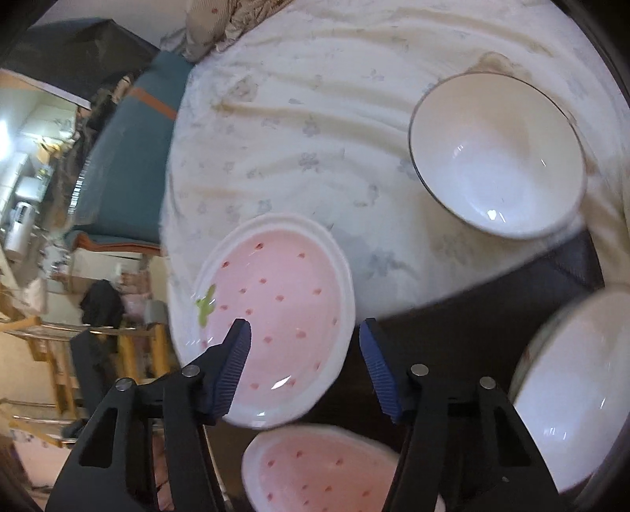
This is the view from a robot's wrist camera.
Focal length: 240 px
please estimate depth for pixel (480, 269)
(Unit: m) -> Roughly 0.13 m from the viewpoint.
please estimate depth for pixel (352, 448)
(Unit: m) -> Roughly 0.12 m from the viewpoint.
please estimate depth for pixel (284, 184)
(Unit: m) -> Roughly 0.25 m from the viewpoint.
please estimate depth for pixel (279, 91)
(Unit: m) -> Roughly 0.27 m from the viewpoint.
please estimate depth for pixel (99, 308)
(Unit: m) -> Roughly 1.43 m from the viewpoint.
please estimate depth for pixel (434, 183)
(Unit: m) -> Roughly 0.11 m from the viewpoint.
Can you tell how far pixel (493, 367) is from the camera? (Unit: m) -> Depth: 0.11 m.
